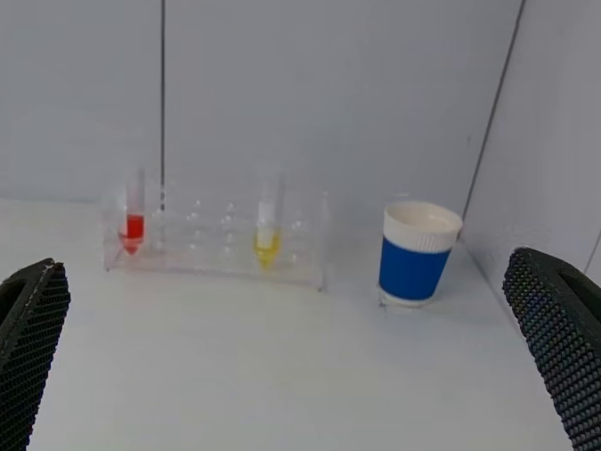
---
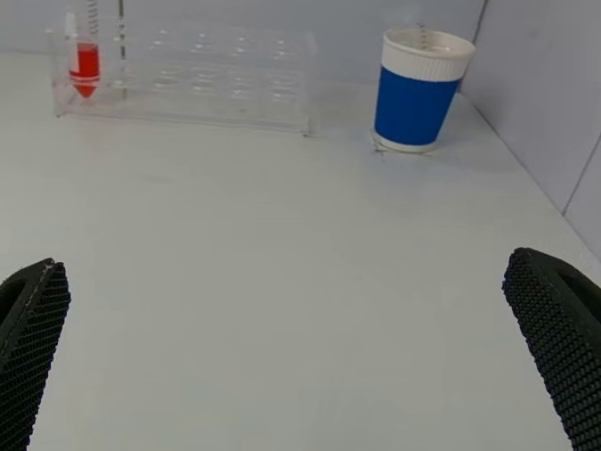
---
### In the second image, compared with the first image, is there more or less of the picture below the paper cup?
More

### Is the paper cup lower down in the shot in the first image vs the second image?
Yes

